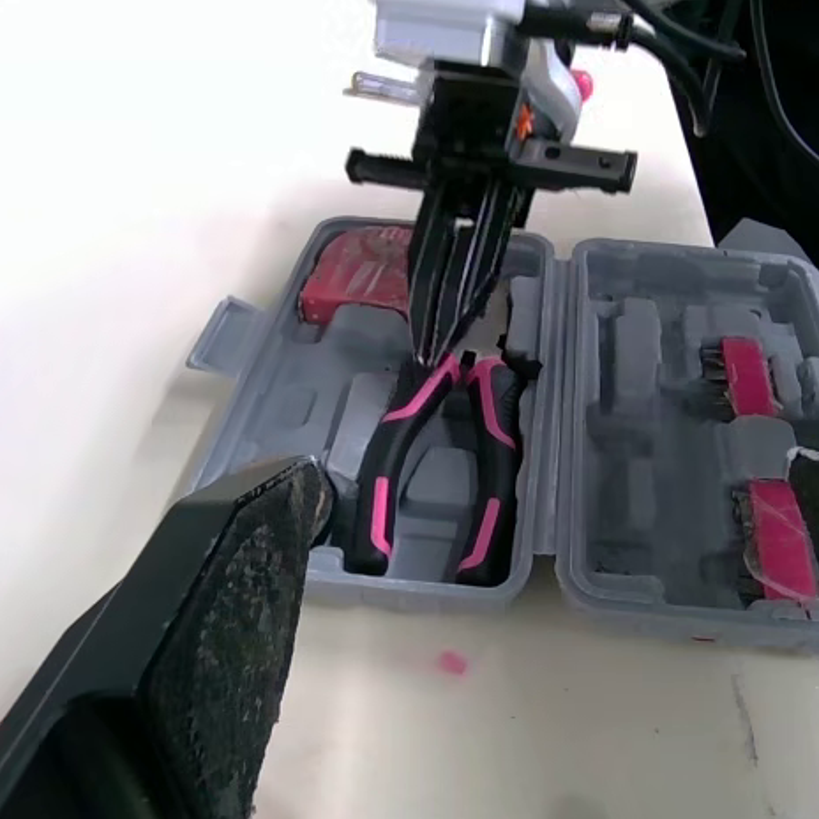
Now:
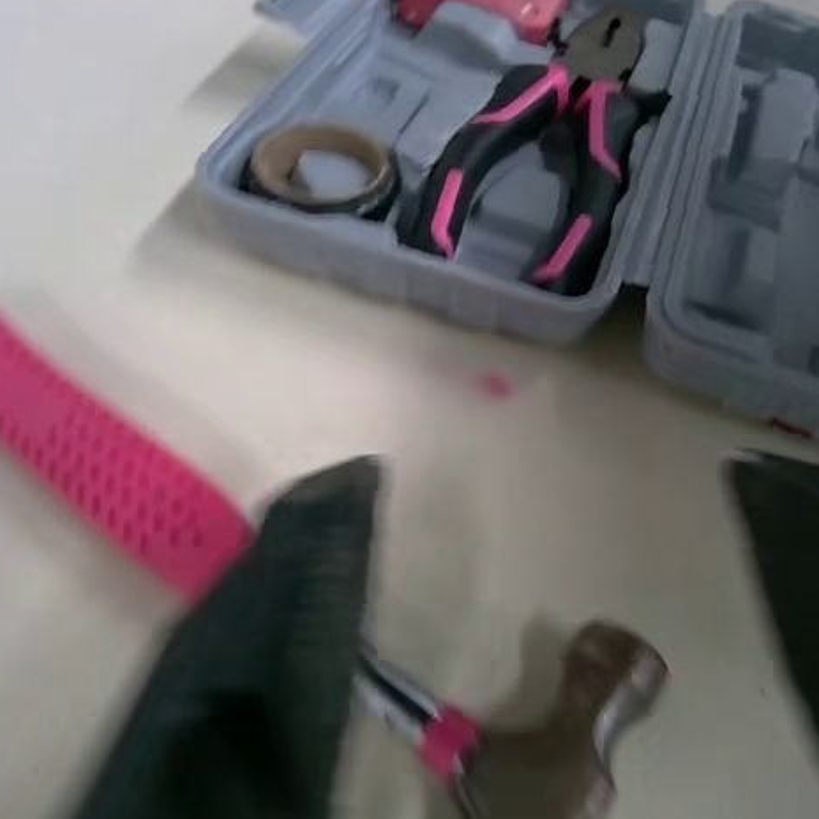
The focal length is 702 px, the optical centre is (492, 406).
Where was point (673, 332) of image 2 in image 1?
[583, 596]
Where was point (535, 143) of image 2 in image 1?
[439, 414]
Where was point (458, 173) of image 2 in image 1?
[382, 483]
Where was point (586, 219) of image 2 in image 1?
[495, 502]
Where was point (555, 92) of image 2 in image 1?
[447, 376]
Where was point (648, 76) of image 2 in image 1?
[521, 336]
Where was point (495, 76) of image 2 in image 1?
[394, 368]
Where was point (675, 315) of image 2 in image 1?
[581, 581]
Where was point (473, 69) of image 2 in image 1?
[375, 362]
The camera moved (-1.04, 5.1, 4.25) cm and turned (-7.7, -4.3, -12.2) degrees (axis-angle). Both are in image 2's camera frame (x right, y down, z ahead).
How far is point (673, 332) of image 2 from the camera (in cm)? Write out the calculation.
Match in image 1: (583, 596)
Lens distortion: small
Without the rotation = (583, 596) rotated by (7.7, 4.3, 12.2) degrees = (602, 520)
Shift in y = 520 − 332 = 188 px
Pixels from centre = 520 − 406 = 114 px
Depth = (focal length × move down − pixels from centre × move ahead) / shift = (702 × 5.1 − 114 × 4.25) / 188 = (3580.2 − 484.5) / 188 = 3095.7 / 188 = 16.5 cm
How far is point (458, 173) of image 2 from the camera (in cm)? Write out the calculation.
Match in image 1: (382, 483)
Lens distortion: small
Without the rotation = (382, 483) rotated by (7.7, 4.3, 12.2) degrees = (432, 370)
Shift in y = 370 − 173 = 197 px
Pixels from centre = 370 − 406 = -36 px
Depth = (focal length × move down − pixels from centre × move ahead) / shift = (702 × 5.1 − (-36) × 4.25) / 197 = (3580.2 − (-153)) / 197 = 3733.2 / 197 = 19.0 cm
